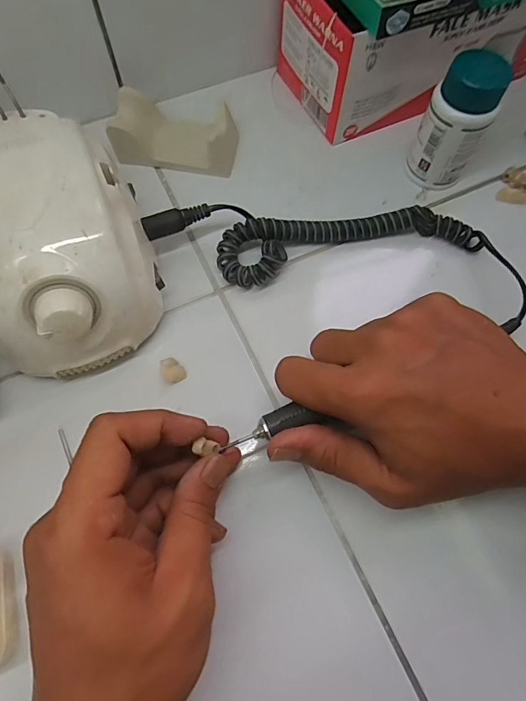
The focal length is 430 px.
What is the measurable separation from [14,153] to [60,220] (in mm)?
47

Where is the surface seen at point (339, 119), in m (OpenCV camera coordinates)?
(0.060, -0.179, 0.328)

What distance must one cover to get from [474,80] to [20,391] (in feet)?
1.129

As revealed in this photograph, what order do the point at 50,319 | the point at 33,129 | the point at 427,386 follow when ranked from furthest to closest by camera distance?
the point at 33,129, the point at 50,319, the point at 427,386

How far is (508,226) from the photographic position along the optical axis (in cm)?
43.5

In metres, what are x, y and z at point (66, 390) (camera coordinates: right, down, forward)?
(-0.124, 0.025, 0.271)

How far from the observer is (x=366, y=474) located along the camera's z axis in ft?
0.700

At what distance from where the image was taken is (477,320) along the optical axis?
0.226 m

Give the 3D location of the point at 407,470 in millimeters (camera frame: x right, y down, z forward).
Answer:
(68, 57, 202)

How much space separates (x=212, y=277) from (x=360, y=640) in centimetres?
23.4

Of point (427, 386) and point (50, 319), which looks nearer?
point (427, 386)

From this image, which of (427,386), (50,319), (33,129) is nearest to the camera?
(427,386)

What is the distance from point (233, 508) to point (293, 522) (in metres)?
0.036

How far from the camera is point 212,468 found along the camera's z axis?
0.220 metres

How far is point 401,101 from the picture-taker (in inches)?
13.19

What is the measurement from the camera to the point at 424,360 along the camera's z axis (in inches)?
7.90

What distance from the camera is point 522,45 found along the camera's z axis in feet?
1.131

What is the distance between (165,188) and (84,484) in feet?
0.781

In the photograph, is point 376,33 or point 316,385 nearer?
point 316,385

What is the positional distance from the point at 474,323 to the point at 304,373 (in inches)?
3.65

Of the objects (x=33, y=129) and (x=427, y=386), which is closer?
(x=427, y=386)

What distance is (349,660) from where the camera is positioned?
222mm

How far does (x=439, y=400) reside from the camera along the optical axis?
195 mm
